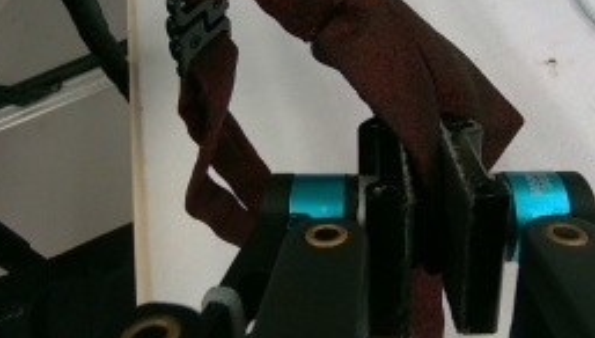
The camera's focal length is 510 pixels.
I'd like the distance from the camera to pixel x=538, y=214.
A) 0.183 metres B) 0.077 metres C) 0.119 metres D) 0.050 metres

B

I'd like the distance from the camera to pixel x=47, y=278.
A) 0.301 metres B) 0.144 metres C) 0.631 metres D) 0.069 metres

C

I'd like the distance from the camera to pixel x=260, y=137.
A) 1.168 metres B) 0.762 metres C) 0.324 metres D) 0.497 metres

C

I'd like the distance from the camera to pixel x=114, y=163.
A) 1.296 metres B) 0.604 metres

A

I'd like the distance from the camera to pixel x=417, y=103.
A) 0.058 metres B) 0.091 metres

B

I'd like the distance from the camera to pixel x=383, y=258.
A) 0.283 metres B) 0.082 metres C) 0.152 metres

B

